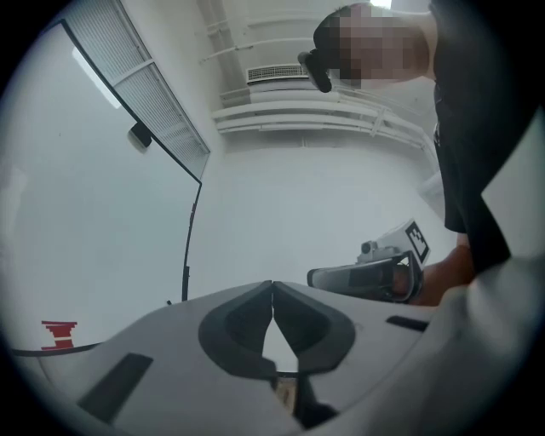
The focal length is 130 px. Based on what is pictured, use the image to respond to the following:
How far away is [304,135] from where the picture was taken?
69.11 inches

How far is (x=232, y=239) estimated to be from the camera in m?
1.33

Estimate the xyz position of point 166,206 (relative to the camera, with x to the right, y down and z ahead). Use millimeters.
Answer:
(-581, -60, 580)

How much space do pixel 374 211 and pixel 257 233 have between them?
135.6cm

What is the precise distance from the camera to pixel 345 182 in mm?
1420

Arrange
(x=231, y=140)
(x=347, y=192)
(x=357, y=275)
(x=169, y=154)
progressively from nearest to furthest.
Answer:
(x=357, y=275) → (x=169, y=154) → (x=347, y=192) → (x=231, y=140)

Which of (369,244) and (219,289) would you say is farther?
(219,289)

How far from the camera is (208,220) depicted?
56.21 inches

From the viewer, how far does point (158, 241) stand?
1.724 feet

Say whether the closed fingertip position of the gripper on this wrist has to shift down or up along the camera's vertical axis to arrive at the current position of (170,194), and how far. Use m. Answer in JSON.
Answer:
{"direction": "up", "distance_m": 0.182}

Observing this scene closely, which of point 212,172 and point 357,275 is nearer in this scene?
point 357,275

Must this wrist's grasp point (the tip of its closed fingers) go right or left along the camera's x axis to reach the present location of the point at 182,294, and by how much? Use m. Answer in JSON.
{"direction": "left", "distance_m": 0.577}

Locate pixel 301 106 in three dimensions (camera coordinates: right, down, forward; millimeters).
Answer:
(322, -1271, 1175)

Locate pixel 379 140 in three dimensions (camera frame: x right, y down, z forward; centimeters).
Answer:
(180.9, -131.3, 163.6)

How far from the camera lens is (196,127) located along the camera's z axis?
1.07m

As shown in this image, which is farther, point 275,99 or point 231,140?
point 231,140

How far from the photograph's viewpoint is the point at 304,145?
5.515ft

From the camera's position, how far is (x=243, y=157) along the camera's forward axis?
1.70m

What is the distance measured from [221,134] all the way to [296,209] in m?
1.52

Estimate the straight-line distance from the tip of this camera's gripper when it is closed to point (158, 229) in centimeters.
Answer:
72.9

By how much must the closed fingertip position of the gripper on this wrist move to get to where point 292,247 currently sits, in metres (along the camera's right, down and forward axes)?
(0.180, 0.243, 1.136)

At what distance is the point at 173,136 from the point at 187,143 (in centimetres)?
19.4

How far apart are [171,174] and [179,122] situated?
0.77 m

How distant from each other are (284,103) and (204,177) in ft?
4.13

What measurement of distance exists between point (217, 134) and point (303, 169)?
49.61 inches

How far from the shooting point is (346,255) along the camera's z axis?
1.16 meters

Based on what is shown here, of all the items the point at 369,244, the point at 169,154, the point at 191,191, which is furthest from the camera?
the point at 191,191
